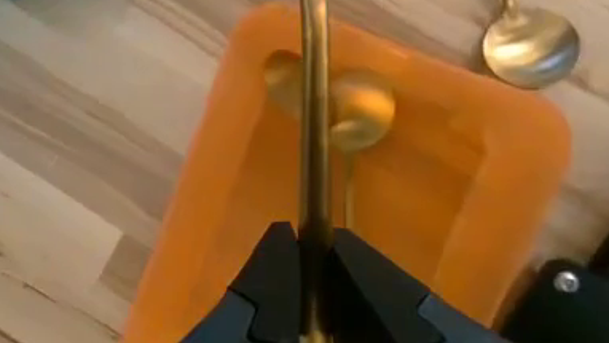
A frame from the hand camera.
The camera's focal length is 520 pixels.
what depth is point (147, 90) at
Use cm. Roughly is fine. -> Around 26 centimetres.
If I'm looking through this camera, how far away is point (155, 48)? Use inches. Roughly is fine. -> About 10 inches.
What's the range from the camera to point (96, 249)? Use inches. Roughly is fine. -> That's 11 inches.
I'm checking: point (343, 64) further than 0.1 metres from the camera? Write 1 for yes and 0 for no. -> 1
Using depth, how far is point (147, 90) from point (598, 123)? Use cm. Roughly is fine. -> Approximately 22 centimetres.
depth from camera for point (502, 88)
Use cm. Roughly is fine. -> About 24 centimetres.
